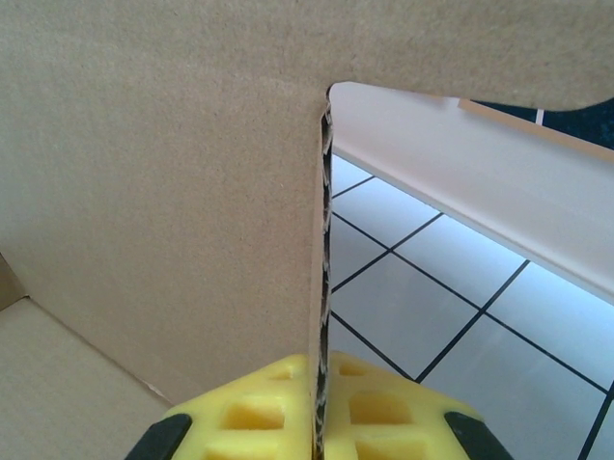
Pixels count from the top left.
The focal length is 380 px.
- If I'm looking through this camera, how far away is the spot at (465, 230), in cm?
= 40.9
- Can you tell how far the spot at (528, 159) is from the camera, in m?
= 0.381
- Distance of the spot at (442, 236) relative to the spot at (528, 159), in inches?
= 4.5
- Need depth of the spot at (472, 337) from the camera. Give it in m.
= 0.303
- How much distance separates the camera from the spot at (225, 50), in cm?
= 7.7
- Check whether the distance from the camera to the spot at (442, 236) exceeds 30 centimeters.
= yes
